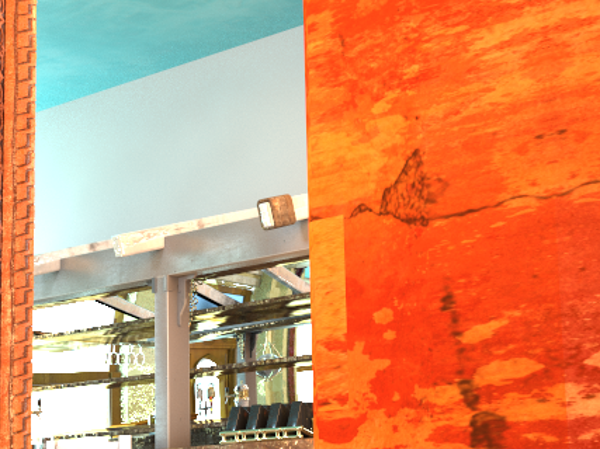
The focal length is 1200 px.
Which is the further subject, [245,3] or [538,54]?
[245,3]

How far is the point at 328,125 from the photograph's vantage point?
2.29m

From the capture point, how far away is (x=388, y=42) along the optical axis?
2205 millimetres

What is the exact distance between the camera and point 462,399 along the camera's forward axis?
1998 millimetres

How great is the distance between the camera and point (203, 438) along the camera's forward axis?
9783mm

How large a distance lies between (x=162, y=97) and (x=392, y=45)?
8632 millimetres

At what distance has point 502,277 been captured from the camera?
77.4 inches

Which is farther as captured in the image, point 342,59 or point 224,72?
point 224,72

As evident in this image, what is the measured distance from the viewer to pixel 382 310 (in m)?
2.14

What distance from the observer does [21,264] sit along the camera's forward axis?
4225 millimetres

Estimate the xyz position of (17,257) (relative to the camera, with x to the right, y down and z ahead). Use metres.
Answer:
(-0.90, 0.11, 4.23)

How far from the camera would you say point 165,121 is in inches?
419

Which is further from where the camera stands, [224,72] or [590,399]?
[224,72]

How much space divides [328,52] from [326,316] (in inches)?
19.8

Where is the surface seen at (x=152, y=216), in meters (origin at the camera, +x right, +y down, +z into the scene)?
(-1.20, -0.06, 10.61)

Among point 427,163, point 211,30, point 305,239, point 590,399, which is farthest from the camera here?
point 211,30

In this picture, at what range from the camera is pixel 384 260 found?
2155 mm

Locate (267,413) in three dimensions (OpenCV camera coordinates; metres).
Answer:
(-0.15, 1.13, 7.32)

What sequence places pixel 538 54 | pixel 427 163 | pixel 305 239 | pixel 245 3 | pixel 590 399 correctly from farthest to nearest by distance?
pixel 245 3, pixel 305 239, pixel 427 163, pixel 538 54, pixel 590 399

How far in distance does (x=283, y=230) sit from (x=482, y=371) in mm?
5353

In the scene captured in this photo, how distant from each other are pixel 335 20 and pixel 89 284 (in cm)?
648

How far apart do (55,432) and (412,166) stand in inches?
373

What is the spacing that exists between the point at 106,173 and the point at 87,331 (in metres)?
1.52
